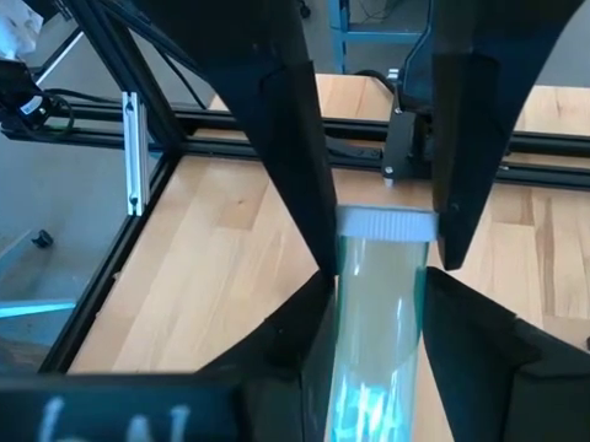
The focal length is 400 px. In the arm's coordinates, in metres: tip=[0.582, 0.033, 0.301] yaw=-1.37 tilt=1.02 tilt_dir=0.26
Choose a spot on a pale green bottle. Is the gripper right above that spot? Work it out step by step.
Pale green bottle: pixel (379, 308)
Going straight down, the gripper lands at: (383, 284)
Offset right in the picture: about -0.001 m
Offset up in the picture: about -0.012 m
Picture right, in the arm's axes = (cos(yaw), sin(yaw)) = (cos(-1.37), sin(-1.37)) = (0.199, -0.980)
Picture up, in the arm's axes = (-sin(yaw), cos(yaw)) = (0.980, 0.199)
Move = offset right * picture right + offset up * picture up = -0.001 * (0.199, -0.980) + (-0.012) * (0.980, 0.199) = (-0.012, -0.001) m
New position = tip + move = (0.582, 0.033) + (-0.012, -0.001) = (0.570, 0.032) m
Distance to move = sqrt((-0.012)^2 + (-0.001)^2) = 0.012 m
Lined up (within 0.02 m)? 0.012 < 0.02, so yes
